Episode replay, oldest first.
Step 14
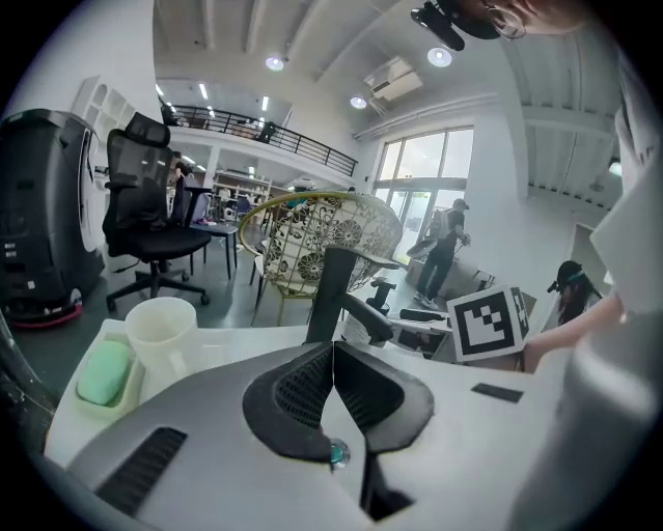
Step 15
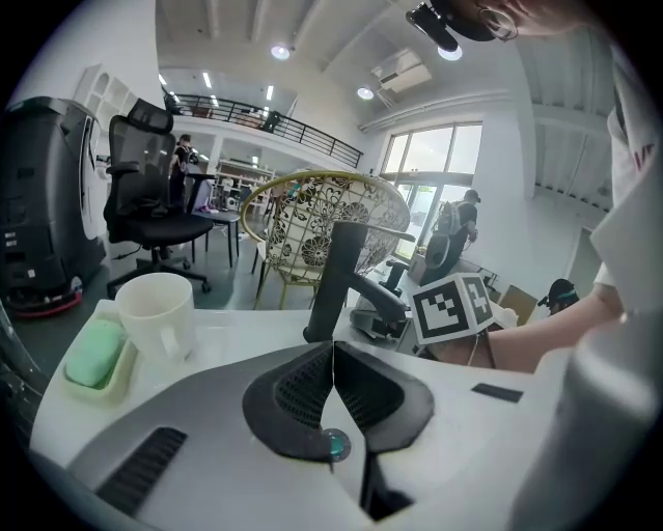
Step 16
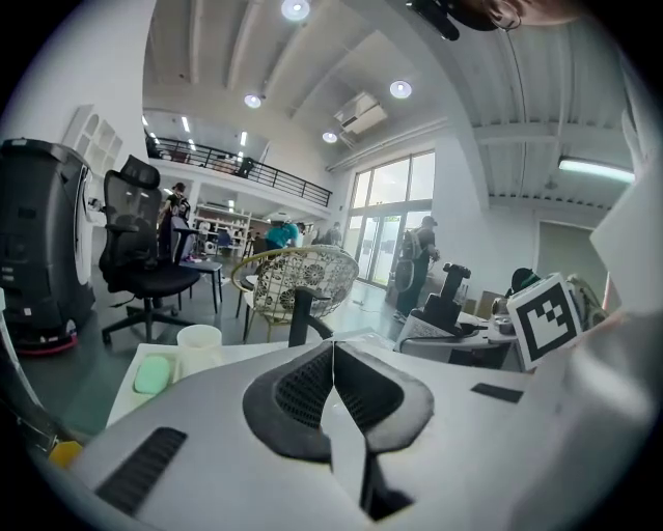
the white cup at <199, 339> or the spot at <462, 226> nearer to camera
For the white cup at <199, 339> versus the spot at <462, 226>, closer to the camera is the white cup at <199, 339>.
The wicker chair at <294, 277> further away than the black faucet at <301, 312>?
Yes
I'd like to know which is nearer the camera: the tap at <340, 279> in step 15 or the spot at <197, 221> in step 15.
Of the tap at <340, 279> in step 15 and the spot at <197, 221> in step 15, nearest the camera position is the tap at <340, 279> in step 15.
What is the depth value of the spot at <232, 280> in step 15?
The spot at <232, 280> in step 15 lies at roughly 1.10 m from the camera.
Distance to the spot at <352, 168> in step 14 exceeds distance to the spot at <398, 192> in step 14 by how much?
The spot at <352, 168> in step 14 is more remote from the camera than the spot at <398, 192> in step 14 by 1.25 m.
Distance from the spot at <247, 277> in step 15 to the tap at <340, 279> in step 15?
The direct distance between the tap at <340, 279> in step 15 and the spot at <247, 277> in step 15 works out to 1.25 m.
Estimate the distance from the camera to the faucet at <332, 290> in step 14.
The faucet at <332, 290> in step 14 sits 0.20 m from the camera.
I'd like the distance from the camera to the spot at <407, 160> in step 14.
The spot at <407, 160> in step 14 appears at a camera distance of 4.23 m.
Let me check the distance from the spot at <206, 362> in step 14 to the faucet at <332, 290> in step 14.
The faucet at <332, 290> in step 14 lies at a distance from the spot at <206, 362> in step 14 of about 0.19 m.
